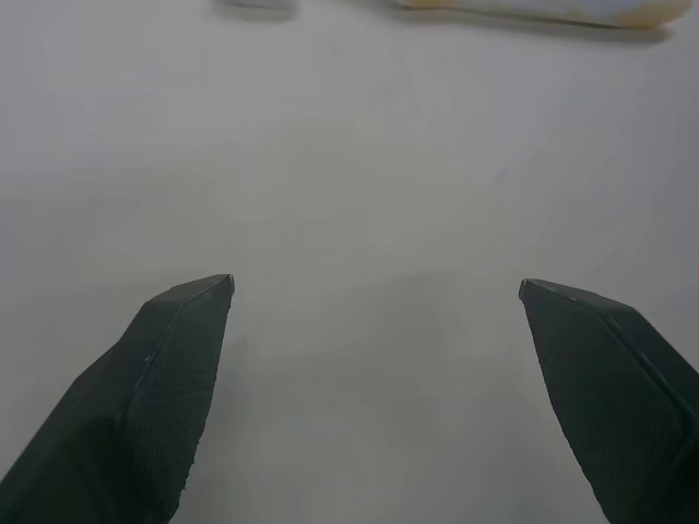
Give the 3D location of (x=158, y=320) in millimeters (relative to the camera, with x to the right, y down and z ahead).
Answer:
(-30, 9, 69)

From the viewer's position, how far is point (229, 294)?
9.8 cm

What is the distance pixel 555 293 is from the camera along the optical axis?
0.281 ft

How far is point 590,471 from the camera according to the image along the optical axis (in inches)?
2.87

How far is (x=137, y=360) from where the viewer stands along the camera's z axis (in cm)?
6.1

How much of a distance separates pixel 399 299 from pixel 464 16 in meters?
0.140

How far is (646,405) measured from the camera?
0.061 m

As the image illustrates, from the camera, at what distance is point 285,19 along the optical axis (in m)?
0.180

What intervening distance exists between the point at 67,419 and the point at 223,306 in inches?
1.63

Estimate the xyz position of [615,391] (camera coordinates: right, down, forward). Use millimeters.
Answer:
(42, 20, 67)

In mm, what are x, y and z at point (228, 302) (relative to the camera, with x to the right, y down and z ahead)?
(-27, 9, 97)

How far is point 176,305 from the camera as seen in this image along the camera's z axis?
7.2 cm

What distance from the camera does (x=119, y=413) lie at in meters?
0.056

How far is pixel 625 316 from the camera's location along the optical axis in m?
0.072
